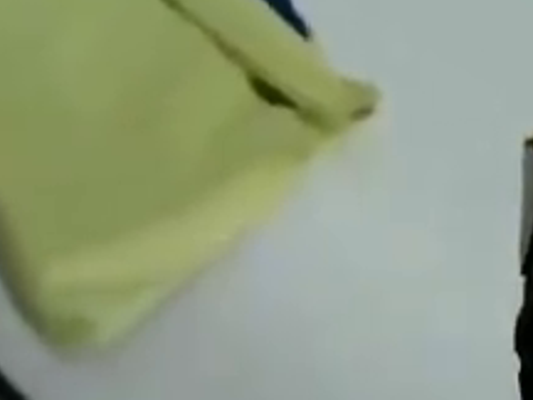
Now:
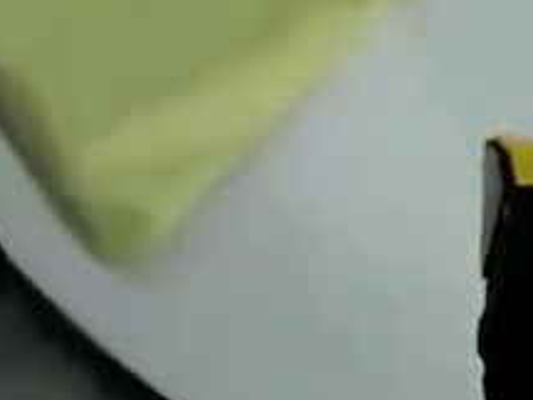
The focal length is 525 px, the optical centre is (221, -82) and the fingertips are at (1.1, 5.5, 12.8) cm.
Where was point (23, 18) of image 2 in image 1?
out of view
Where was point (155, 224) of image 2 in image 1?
[101, 332]
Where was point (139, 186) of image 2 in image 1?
[89, 300]
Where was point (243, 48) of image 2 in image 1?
[192, 192]
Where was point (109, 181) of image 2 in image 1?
[65, 292]
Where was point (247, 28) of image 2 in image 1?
[198, 172]
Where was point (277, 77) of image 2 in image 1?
[220, 222]
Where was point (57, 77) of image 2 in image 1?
[25, 196]
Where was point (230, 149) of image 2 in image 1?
[174, 275]
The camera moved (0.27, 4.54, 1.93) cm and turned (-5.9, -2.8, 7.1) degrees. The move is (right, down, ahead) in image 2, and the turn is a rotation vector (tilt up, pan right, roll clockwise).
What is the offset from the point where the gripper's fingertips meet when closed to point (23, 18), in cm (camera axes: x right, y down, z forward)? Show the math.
In image 1: out of view, so can't triangulate
Estimated depth ≈ 19.1 cm
Right of the camera ≈ -7.7 cm
Down from the camera ≈ 3.9 cm
Offset = (right, down, depth) - fingertips = (-7.7, 3.9, 19.1) - (1.1, 5.5, 12.8) = (-8.8, -1.6, 6.3) cm
Between the fingers? no
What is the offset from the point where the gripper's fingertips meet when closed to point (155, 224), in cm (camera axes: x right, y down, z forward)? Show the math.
In image 1: (101, 332)
Lens distortion: too large to triangulate
Estimated depth ≈ 14.3 cm
Right of the camera ≈ -2.1 cm
Down from the camera ≈ 9.6 cm
Offset = (right, down, depth) - fingertips = (-2.1, 9.6, 14.3) - (1.1, 5.5, 12.8) = (-3.2, 4.1, 1.5) cm
Between the fingers? no
